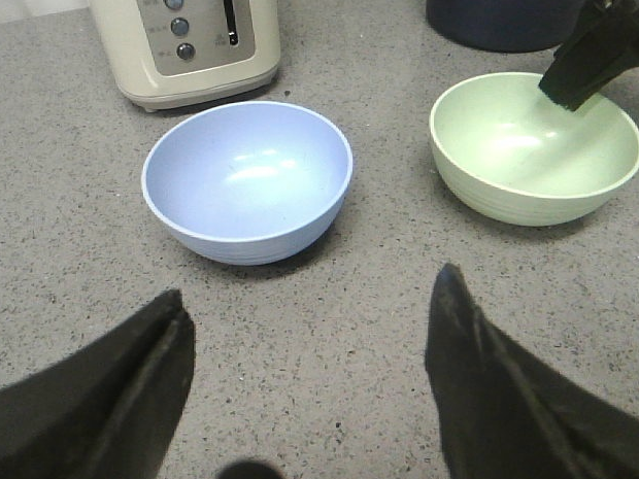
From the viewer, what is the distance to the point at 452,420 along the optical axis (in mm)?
103

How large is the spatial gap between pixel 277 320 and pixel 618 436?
25.5cm

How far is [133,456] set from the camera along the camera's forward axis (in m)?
0.084

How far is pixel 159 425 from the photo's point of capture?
3.80 inches

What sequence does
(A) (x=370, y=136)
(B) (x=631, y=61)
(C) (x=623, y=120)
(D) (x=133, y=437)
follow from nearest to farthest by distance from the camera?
(D) (x=133, y=437) → (B) (x=631, y=61) → (C) (x=623, y=120) → (A) (x=370, y=136)

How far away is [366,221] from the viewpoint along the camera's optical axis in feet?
1.186

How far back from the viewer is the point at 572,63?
0.327m

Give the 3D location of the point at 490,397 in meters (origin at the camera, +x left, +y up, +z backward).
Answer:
(-0.029, -0.026, -0.087)

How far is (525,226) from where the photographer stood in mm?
351

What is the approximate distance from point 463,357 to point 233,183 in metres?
0.300

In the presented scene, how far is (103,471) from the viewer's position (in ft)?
0.233

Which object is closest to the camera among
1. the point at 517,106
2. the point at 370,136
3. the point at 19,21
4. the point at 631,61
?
the point at 631,61

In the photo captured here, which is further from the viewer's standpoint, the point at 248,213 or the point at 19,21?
the point at 19,21

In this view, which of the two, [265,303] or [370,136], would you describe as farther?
[370,136]

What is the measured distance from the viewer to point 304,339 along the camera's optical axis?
0.993 feet

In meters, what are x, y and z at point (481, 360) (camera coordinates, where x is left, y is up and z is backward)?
(-0.028, -0.021, -0.090)

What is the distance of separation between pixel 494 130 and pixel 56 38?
1.547 feet

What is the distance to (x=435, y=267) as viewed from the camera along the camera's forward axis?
0.332m

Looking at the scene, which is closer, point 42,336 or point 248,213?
point 42,336

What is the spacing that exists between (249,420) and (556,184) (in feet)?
0.875

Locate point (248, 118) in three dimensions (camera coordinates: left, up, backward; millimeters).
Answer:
(52, 89, -370)

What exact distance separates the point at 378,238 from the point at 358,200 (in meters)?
0.040

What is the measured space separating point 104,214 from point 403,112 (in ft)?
0.848
